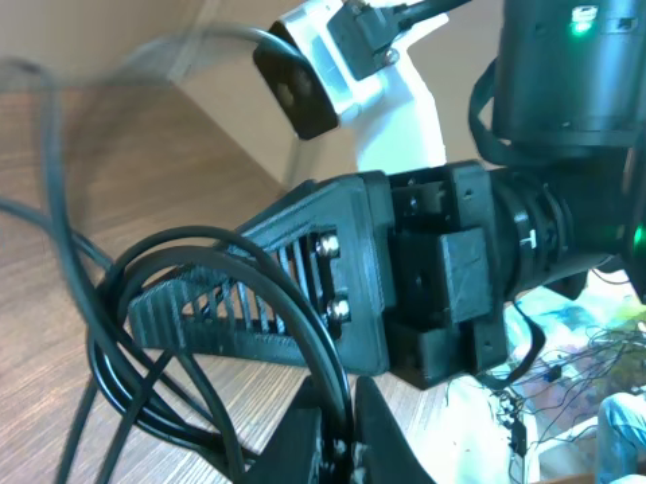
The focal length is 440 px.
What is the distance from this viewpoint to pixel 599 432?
1.462m

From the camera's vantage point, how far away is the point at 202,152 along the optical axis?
79.4 cm

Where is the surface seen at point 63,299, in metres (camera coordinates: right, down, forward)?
(-0.275, 0.061, 0.473)

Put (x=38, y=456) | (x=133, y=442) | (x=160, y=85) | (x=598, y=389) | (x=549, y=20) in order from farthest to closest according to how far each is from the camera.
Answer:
(x=598, y=389)
(x=160, y=85)
(x=133, y=442)
(x=38, y=456)
(x=549, y=20)

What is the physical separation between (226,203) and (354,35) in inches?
23.91

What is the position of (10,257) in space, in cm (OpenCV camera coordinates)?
(-32.9, 1.6, 46.9)

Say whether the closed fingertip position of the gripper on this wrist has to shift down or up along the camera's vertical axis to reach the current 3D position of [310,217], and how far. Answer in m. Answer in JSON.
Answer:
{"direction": "up", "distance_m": 0.042}

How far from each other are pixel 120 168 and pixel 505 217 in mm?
618

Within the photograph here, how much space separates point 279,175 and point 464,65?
0.397m

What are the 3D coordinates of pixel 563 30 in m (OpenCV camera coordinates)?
(0.089, -0.079, 0.156)

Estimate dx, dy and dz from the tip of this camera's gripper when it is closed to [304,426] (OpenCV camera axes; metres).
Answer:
(-0.006, -0.005, -0.026)

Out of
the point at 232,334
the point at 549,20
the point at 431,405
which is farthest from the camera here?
the point at 431,405

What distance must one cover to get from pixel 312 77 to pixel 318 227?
65mm

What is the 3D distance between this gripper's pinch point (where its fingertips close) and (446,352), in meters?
0.050

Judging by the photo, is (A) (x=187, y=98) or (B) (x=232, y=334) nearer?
(B) (x=232, y=334)

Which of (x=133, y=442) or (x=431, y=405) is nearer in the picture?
(x=133, y=442)

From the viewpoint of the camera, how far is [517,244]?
159 mm

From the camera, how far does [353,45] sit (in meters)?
0.160

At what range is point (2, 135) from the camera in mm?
564

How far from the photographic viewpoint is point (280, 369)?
58.0cm

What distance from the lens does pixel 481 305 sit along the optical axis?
0.431 ft

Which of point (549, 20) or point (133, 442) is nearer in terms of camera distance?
point (549, 20)

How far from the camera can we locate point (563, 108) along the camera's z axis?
0.539 ft

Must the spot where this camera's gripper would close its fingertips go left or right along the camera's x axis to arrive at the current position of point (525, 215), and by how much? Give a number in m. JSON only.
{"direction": "right", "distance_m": 0.074}

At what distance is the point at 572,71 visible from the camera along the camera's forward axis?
0.159m

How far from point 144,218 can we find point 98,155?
0.123 metres

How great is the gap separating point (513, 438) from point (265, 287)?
2.584 metres
